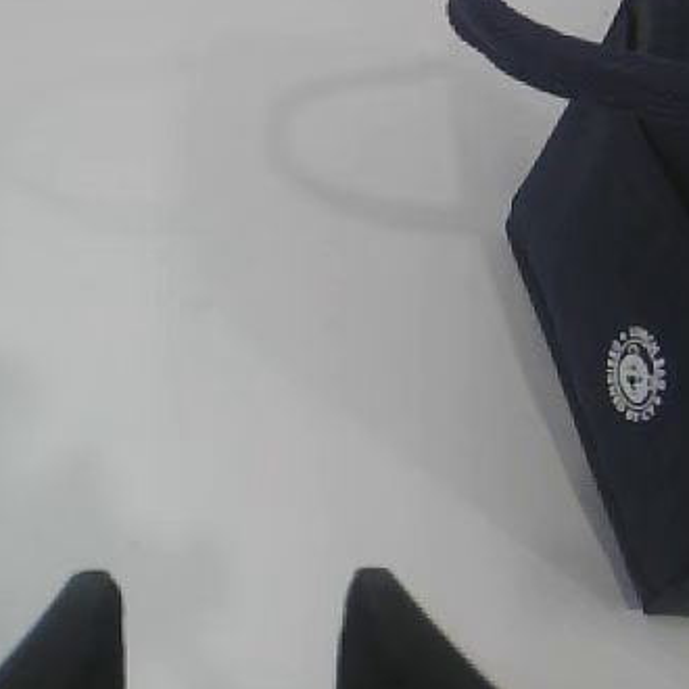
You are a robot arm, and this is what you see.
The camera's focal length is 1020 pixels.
Operator: I need the distance from the fingertips to the round white logo. A rough figure will do. Answer in a sentence.
Robot: The separation between the fingertips and the round white logo measures 0.20 meters.
